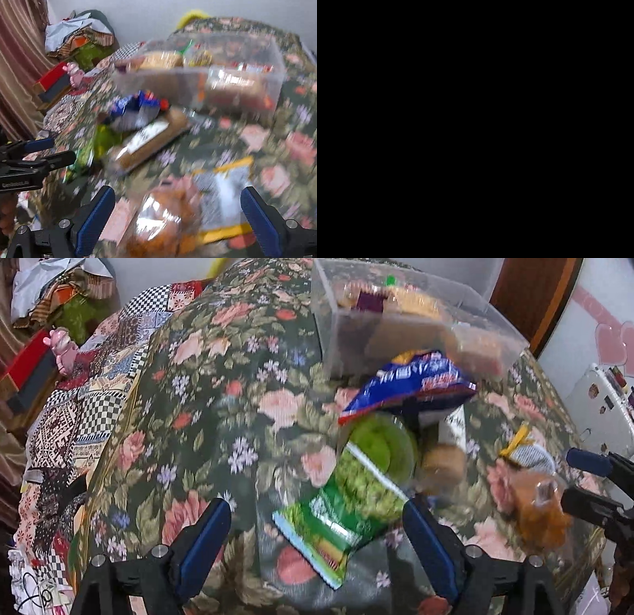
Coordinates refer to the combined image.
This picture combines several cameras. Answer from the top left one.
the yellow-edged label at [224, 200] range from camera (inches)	4.8
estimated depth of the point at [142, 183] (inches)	7.4
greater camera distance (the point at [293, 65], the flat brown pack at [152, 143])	point at [293, 65]
